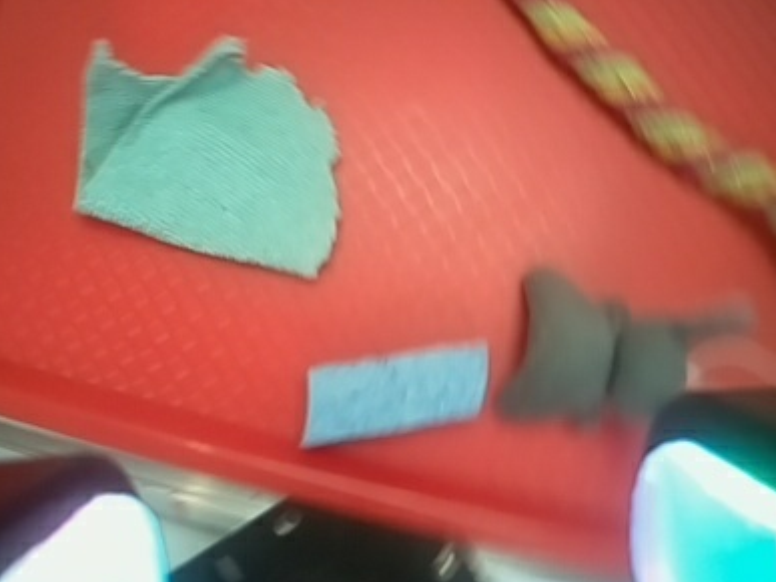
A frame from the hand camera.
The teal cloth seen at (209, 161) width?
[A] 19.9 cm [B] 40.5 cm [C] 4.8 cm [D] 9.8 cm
[D]
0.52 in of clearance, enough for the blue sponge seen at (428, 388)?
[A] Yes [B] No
[B]
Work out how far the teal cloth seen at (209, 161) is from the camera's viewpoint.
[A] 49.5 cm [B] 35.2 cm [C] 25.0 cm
[C]
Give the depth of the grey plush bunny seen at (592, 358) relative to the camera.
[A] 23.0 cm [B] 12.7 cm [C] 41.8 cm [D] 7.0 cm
[A]
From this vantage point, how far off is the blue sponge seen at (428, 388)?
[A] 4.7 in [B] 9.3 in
[B]
